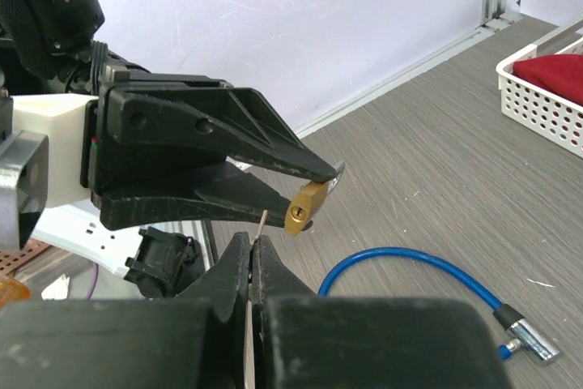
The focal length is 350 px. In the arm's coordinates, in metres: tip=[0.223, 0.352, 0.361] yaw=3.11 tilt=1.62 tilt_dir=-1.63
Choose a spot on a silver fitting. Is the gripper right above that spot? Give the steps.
Silver fitting: at (537, 344)
Where the gripper would land: below the picture
Error right in the picture ≈ 0.168 m
Error up in the picture ≈ 0.038 m
Picture right, in the arm's axes = (cos(yaw), sin(yaw)) = (cos(3.11), sin(3.11)) = (-1.000, 0.032)
Picture up, in the arm's axes = (-sin(yaw), cos(yaw)) = (-0.032, -1.000)
Move = error right × picture right + error up × picture up = 0.168 × (-1.000, 0.032) + 0.038 × (-0.032, -1.000) = (-0.169, -0.033) m
New position = tip + move = (0.223, 0.352) + (-0.169, -0.033) = (0.054, 0.319) m
Distance to move = √((-0.169)² + (-0.033)²) = 0.172 m
Lined up (within 0.02 m)? 0.172 ≥ 0.02, so no
